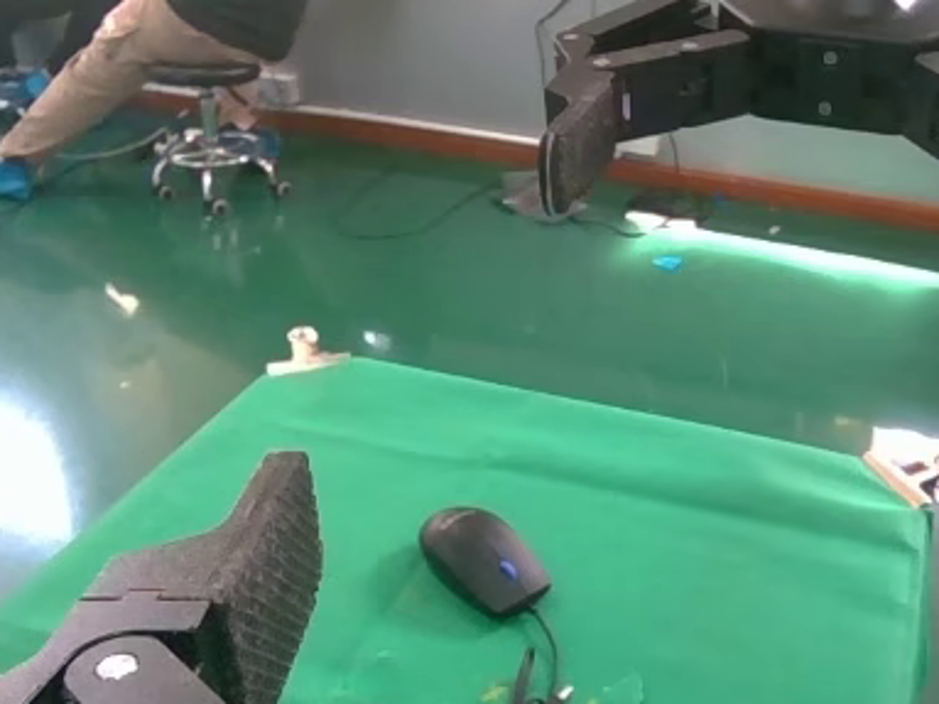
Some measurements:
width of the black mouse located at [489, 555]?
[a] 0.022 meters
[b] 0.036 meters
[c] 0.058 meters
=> [c] 0.058 meters
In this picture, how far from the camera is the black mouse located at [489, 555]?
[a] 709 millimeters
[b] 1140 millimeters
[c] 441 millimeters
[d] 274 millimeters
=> [a] 709 millimeters
